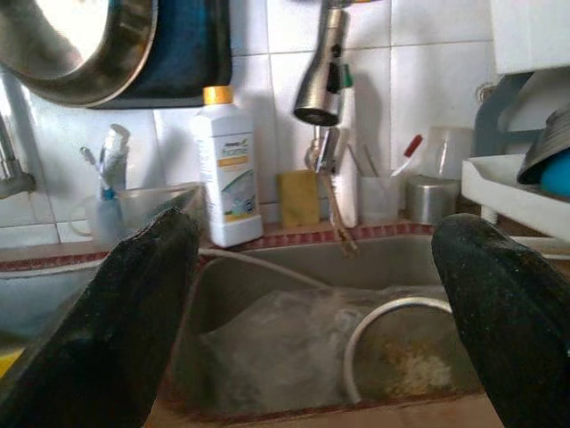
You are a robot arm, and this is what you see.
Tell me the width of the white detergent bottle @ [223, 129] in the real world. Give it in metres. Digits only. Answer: 0.080
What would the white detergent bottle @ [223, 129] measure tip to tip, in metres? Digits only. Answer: 0.225
